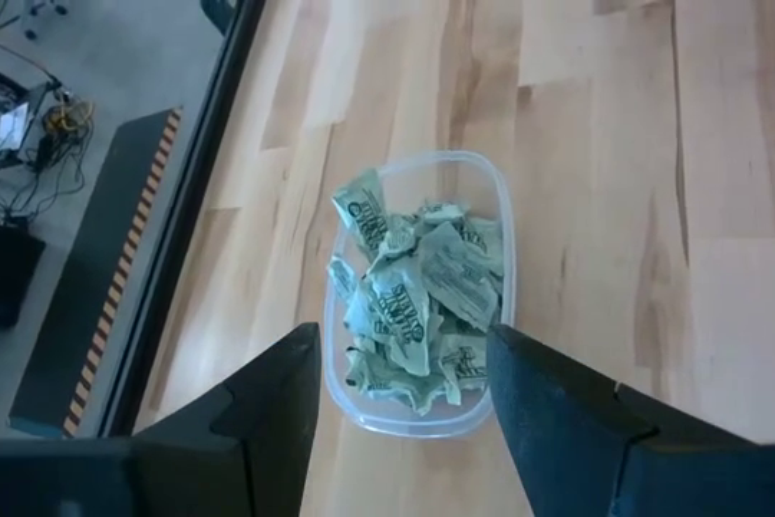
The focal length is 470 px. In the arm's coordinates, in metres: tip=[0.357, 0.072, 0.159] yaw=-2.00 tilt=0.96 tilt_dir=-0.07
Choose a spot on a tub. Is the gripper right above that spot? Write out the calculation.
Tub: pixel (503, 229)
Spot straight below the gripper: (526, 439)
Error right in the picture ≈ 0.009 m (as if seen from straight overhead; perspective puts the point's pixel left of the landing spot)
Error up in the picture ≈ 0.107 m
Picture right, in the arm's axes = (cos(yaw), sin(yaw)) = (cos(-2.00), sin(-2.00)) = (-0.416, -0.909)
Picture up, in the arm's axes = (-sin(yaw), cos(yaw)) = (0.909, -0.416)
Move = error right × picture right + error up × picture up = 0.009 × (-0.416, -0.909) + 0.107 × (0.909, -0.416) = (0.094, -0.053) m
Goal = tip + move = (0.357, 0.072) + (0.094, -0.053) = (0.451, 0.019) m
Distance to move = √(0.094² + (-0.053)²) = 0.108 m
Lined up (within 0.02 m)? 0.108 ≥ 0.02, so no
